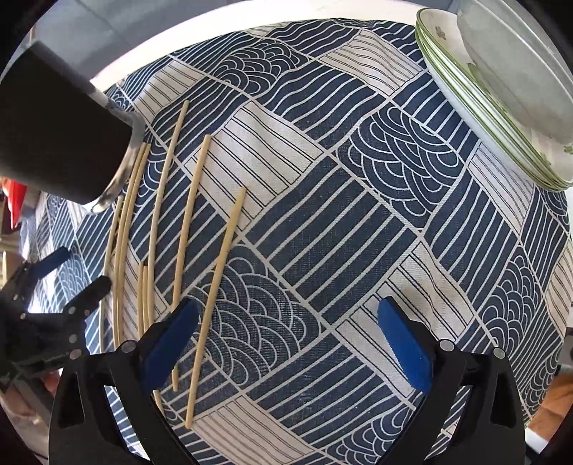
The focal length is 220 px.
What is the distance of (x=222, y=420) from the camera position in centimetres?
11.7

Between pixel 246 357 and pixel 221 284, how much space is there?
0.049 metres

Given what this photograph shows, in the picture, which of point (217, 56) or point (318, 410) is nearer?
point (318, 410)

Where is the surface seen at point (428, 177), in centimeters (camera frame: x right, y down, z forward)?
(9.2, -3.9, 11.7)

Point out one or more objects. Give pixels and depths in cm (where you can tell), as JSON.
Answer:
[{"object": "holder", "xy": [61, 132]}, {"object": "chopsticks", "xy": [215, 282], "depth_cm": 12.9}]

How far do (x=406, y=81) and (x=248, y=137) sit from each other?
14.0cm

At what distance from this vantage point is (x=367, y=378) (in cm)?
10.8

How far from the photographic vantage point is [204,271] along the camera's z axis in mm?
132

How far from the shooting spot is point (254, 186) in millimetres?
133

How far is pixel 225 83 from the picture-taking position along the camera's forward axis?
5.96 inches

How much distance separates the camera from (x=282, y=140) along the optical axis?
136mm

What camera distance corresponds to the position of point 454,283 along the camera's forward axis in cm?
10.6

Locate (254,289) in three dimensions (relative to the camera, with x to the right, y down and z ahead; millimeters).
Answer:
(-18, 30, 126)

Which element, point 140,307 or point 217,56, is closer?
point 140,307

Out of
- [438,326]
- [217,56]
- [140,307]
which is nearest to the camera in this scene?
[438,326]

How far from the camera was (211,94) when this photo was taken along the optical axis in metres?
0.153

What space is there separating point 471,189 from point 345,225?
101 millimetres

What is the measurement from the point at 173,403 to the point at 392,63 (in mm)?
341
